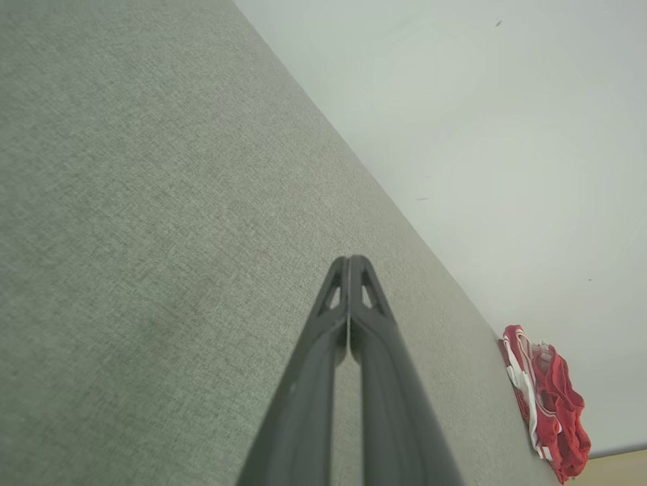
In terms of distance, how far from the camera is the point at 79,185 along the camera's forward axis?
0.469 feet

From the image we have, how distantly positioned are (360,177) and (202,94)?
0.212m

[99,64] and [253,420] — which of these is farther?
[99,64]

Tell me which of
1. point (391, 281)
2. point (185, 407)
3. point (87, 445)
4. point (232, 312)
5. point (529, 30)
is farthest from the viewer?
point (529, 30)

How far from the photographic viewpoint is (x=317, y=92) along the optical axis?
1.865 feet

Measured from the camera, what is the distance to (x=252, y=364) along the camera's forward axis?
166 mm

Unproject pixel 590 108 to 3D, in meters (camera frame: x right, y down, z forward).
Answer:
(0.455, -0.231, 0.515)

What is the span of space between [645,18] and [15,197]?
0.748 meters

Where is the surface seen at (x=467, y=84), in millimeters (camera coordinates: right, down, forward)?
(240, -264, 526)

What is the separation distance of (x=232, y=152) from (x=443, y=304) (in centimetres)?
31.5

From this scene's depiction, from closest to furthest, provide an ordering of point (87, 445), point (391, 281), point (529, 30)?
point (87, 445), point (391, 281), point (529, 30)

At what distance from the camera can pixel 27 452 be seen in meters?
0.100

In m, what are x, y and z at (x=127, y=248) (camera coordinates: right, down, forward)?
(-0.086, 0.003, 0.146)

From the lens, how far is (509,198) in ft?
2.046

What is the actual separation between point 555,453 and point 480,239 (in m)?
0.410

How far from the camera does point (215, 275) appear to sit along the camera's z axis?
0.172 metres

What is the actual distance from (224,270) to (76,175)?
0.251 ft

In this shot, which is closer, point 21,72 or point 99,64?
point 21,72

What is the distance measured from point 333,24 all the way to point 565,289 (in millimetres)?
754

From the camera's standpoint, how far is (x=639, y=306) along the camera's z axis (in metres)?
0.716

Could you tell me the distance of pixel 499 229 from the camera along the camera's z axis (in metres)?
0.663

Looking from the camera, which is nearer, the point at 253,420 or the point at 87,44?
the point at 253,420

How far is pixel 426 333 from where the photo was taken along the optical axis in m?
0.322
